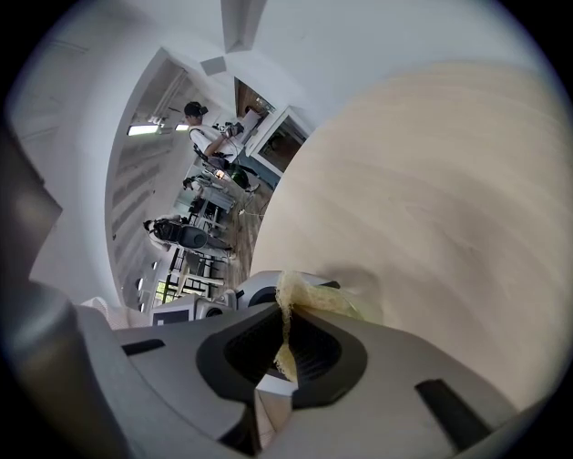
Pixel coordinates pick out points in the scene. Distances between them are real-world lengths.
Between the spot at pixel (x=338, y=160) and the spot at pixel (x=301, y=158), the distance is sixteen centimetres.
The vector from the spot at pixel (x=364, y=128) to the spot at pixel (x=291, y=315) has a length of thirty-seven centimetres.
Looking through the camera, the spot at pixel (x=225, y=195) is about three hundred twenty-seven centimetres away.
Between the spot at pixel (x=225, y=195) and the spot at pixel (x=188, y=280), the distance is two hundred fifteen centimetres.
